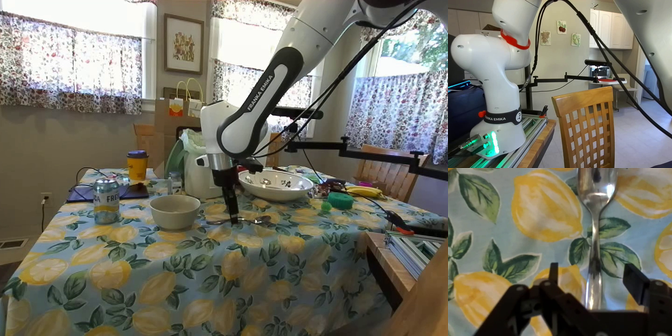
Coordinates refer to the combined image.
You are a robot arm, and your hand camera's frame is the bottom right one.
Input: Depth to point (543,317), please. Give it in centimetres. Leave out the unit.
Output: 12.2
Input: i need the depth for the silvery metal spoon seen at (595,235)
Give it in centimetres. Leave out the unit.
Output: 17.5
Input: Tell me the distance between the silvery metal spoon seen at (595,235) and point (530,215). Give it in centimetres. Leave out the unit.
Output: 7.1
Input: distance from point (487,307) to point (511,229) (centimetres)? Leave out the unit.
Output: 9.2
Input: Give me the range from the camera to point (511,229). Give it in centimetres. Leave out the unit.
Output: 18.3
